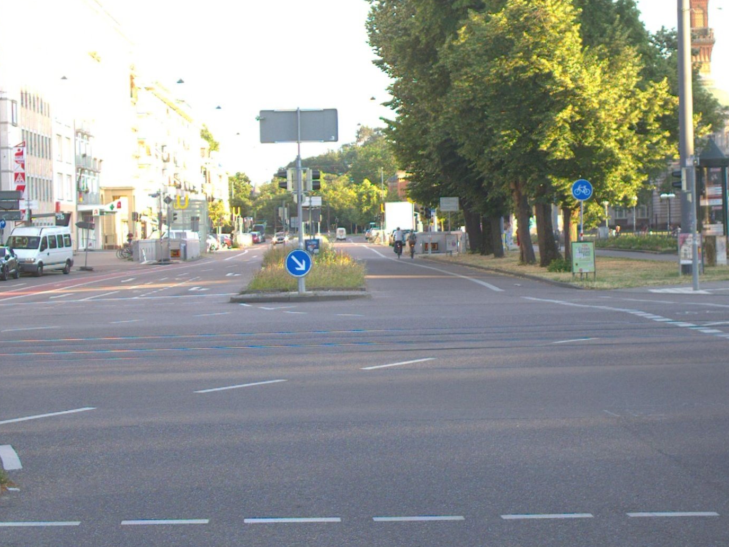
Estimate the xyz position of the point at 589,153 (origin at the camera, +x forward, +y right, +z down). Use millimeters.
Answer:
(58872, 7286, -3843)

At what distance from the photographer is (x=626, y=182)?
2285 inches

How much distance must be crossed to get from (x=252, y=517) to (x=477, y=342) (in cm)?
1386

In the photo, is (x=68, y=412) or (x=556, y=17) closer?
(x=68, y=412)

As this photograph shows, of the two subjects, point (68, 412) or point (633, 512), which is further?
point (68, 412)

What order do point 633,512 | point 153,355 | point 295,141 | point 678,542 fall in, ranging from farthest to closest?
1. point 295,141
2. point 153,355
3. point 633,512
4. point 678,542

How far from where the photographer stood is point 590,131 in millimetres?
60414

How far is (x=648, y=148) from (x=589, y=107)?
172 inches

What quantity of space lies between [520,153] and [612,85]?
4.66m

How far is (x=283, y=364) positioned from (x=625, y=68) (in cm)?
4177

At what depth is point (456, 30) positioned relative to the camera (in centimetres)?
7214

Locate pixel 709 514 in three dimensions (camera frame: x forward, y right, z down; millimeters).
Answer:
(10279, 1947, 1350)

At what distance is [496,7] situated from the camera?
225ft

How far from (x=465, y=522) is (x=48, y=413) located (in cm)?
682

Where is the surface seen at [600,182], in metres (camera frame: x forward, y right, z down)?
(52.11, 6.76, -2.61)

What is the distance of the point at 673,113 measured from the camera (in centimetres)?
6077

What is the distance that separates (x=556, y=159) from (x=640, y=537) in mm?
51973

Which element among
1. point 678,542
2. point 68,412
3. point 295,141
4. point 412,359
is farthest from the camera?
point 295,141

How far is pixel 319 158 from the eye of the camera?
152ft

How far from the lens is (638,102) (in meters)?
57.1

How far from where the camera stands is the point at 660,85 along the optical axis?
6257 cm

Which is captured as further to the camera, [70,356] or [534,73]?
[534,73]

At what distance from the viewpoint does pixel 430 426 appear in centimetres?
1471
